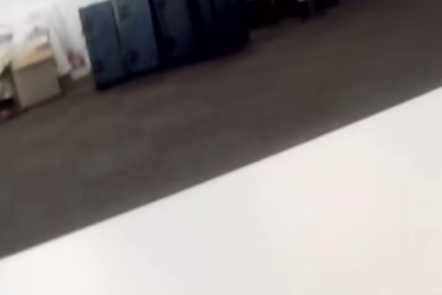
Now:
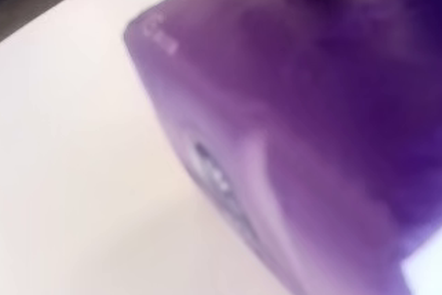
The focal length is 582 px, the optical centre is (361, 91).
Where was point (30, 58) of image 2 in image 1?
[231, 215]
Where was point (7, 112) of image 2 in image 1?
[205, 276]
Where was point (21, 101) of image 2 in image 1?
[221, 268]
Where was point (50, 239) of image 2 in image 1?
out of view
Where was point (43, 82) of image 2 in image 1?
[246, 253]
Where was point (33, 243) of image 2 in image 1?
out of view
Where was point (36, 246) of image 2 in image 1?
out of view
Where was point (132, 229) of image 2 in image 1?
out of view
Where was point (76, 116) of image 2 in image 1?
out of view
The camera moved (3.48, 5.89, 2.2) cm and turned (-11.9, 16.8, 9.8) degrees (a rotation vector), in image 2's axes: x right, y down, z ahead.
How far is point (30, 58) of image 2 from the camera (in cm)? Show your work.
Match in image 1: (231, 215)
Lens distortion: too large to triangulate
Depth by eye: about 36.4 cm
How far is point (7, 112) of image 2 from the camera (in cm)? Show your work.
Match in image 1: (205, 276)
Lens distortion: too large to triangulate
Depth by eye: about 29.7 cm
